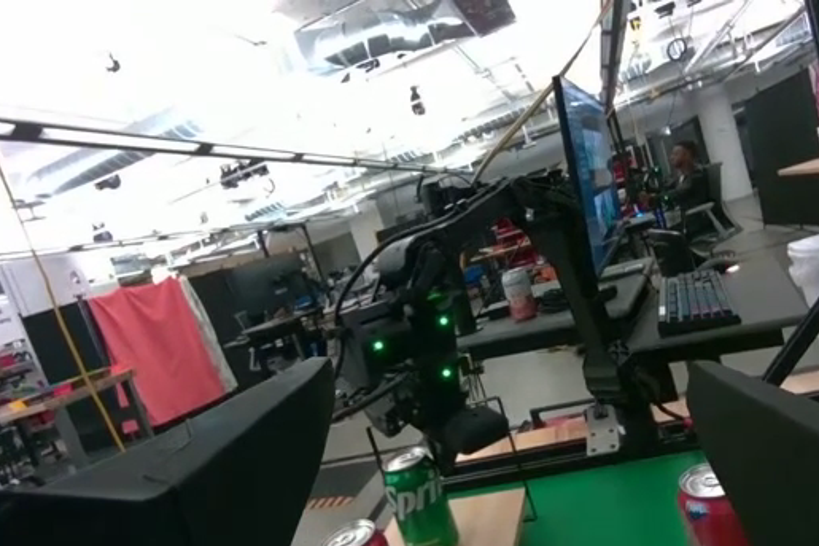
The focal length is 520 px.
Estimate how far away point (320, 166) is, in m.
4.892
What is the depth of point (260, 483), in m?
0.076
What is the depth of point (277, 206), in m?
4.981
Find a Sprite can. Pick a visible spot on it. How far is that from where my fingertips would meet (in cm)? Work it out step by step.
Where the fingertips would meet: pixel (513, 381), depth: about 11.0 cm
Sprite can: pixel (419, 502), depth: about 58.5 cm
Forward = object depth - fingertip depth = 58.5 - 11.0 = 47.5 cm
Right of the fingertips: about -6.3 cm
Down from the fingertips: about 22.1 cm
Distance = sqrt(forward^2 + right^2 + down^2) = sqrt(47.5^2 + (-6.3)^2 + 22.1^2) = 52.8 cm
